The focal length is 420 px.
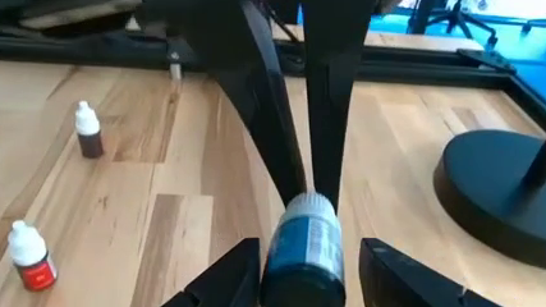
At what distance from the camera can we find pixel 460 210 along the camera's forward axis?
321mm

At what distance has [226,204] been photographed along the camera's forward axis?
0.320 m

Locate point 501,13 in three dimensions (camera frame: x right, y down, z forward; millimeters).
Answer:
(1875, -1143, 3460)

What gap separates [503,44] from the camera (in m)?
3.393

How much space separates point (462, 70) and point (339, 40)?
0.480m

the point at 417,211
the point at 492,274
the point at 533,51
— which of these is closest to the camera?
the point at 492,274

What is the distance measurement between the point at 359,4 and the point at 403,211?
0.252 meters

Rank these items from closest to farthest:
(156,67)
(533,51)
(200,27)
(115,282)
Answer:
(200,27), (115,282), (156,67), (533,51)

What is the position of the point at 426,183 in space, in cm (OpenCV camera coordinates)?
(13.5, 2.7, 36.4)

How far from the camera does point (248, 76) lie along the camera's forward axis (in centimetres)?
12.3

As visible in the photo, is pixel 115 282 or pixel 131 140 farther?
pixel 131 140

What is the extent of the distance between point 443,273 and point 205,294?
25.6 centimetres

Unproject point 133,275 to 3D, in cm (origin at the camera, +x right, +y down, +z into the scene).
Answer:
(-8.9, 7.8, 25.9)

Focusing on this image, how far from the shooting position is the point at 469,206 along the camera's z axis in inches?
12.33

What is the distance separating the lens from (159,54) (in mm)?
488

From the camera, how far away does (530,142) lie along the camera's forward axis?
38.6cm

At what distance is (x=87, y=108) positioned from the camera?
34.3 centimetres

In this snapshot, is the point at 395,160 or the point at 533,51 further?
the point at 533,51

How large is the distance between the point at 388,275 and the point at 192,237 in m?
0.225

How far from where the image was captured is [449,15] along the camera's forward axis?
10.950ft

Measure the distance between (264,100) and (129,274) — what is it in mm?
187

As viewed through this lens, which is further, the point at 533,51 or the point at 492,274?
the point at 533,51

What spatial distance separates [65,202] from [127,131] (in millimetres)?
102
